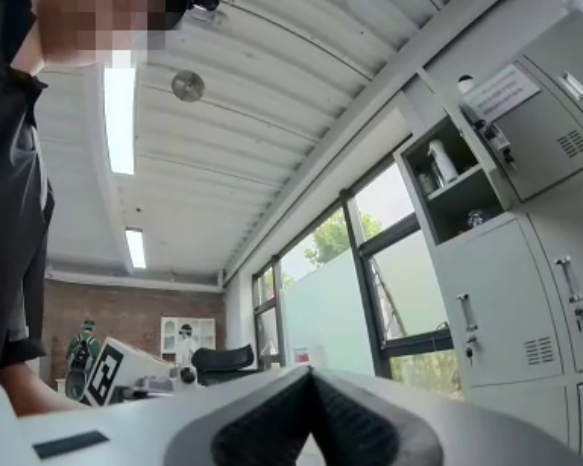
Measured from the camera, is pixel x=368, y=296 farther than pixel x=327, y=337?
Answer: No.
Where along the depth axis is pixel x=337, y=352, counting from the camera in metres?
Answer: 2.01 meters.
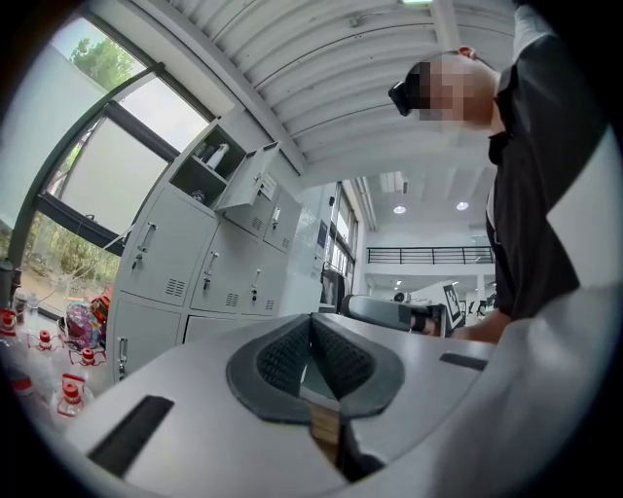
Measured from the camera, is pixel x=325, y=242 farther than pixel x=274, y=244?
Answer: Yes.
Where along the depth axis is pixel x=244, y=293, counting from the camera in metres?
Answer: 0.75 meters.
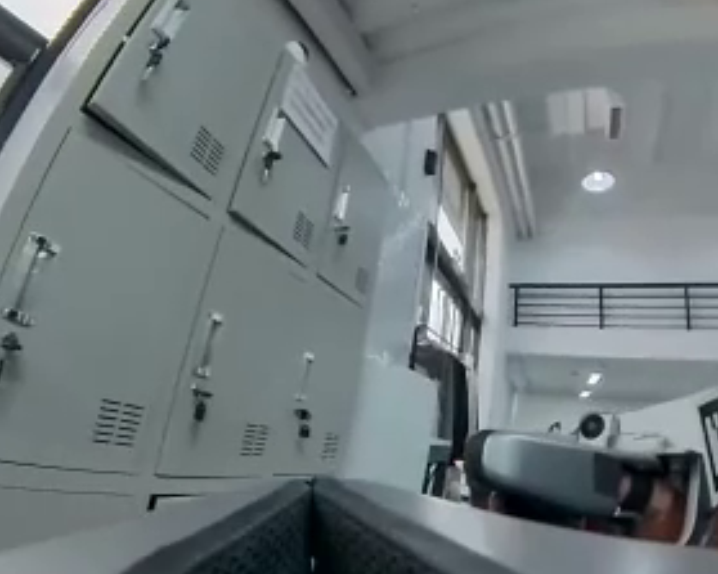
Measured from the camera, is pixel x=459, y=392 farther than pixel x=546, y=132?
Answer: No.
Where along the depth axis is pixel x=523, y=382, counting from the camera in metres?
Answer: 6.41 meters.
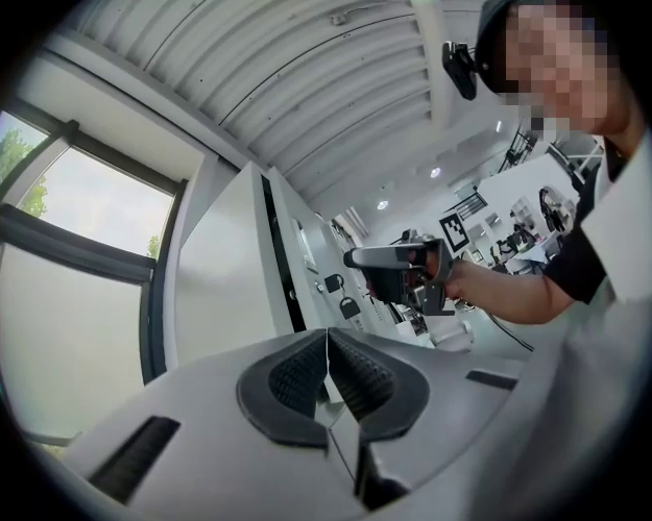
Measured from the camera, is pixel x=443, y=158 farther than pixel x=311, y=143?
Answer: Yes.
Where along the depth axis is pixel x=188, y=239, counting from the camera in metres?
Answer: 0.41 meters.
